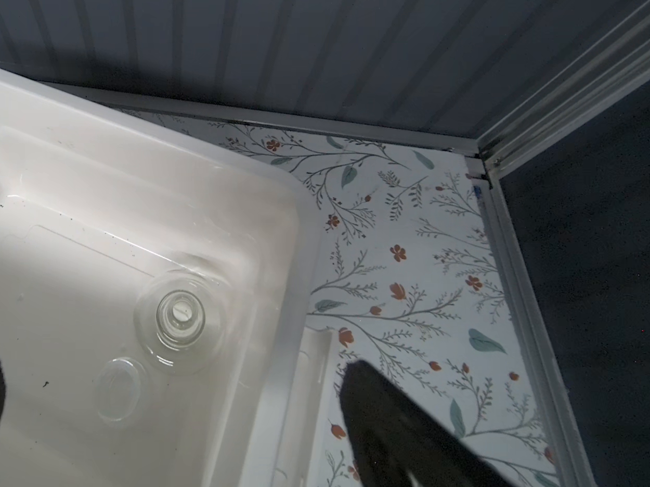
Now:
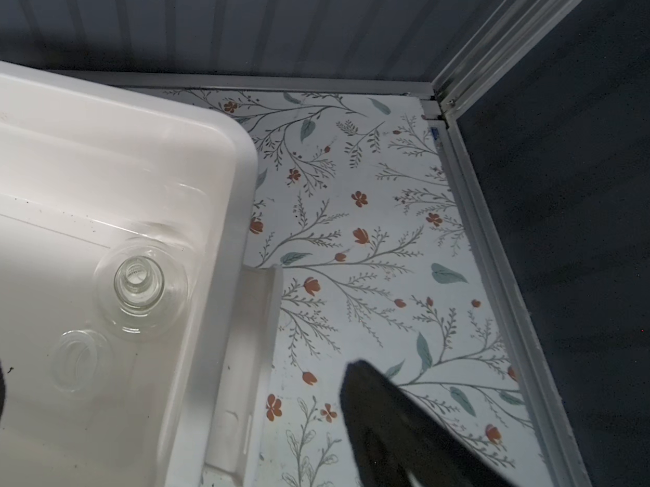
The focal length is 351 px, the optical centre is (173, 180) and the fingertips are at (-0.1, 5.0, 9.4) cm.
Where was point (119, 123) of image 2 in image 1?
[180, 166]
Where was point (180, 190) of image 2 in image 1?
[228, 231]
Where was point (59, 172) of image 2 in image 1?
[110, 197]
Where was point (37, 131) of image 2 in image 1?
[97, 160]
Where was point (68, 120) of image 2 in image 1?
[131, 156]
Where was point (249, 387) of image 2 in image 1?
[301, 449]
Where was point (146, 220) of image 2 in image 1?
[186, 251]
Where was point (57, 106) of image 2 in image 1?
[124, 143]
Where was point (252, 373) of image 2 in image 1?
[304, 434]
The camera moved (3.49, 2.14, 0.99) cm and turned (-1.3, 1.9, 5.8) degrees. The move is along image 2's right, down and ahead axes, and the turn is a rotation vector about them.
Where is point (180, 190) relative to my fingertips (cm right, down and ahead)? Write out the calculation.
Same point in image 1: (228, 231)
Lens distortion: small
Corrected for the turn = (228, 231) rotated by (1.3, -1.9, -5.8) degrees = (220, 217)
Parallax in x = 220 - 180 = 40 px
Pixels from centre = 220 - 173 = 47 px
Depth = (focal length * move right - pixels from centre * move ahead) / parallax = (351 * 3.49 - 47 * 0.99) / 40 = (1224.99 - 46.53) / 40 = 1178.46 / 40 = 29.5 cm
Right of the camera = (x - centre x) * depth / focal length = (180 - 173) * 29.5 / 351 = 0.6 cm
Down from the camera = (y - centre y) * depth / focal length = (190 - 180) * 29.5 / 351 = 0.8 cm
From the fingertips = (right, down, depth) - fingertips = (0.6, 0.8, 29.5) - (-0.1, 5.0, 9.4) = (0.7, -4.2, 20.1) cm
Between the fingers? no
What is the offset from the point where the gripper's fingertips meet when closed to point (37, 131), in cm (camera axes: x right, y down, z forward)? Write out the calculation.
Same point in image 1: (97, 160)
Lens distortion: small
Corrected for the turn = (97, 160) rotated by (1.3, -1.9, -5.8) degrees = (83, 160)
Parallax in x = 83 - 37 = 46 px
Pixels from centre = 83 - 173 = -90 px
Depth = (focal length * move right - pixels from centre * move ahead) / parallax = (351 * 3.49 - (-90) * 0.99) / 46 = (1224.99 - (-89.1)) / 46 = 1314.09 / 46 = 28.6 cm
Right of the camera ~ -11.1 cm
Down from the camera ~ -3.7 cm
From the fingertips = (right, down, depth) - fingertips = (-11.1, -3.7, 28.6) - (-0.1, 5.0, 9.4) = (-11.0, -8.7, 19.2) cm
Between the fingers? no
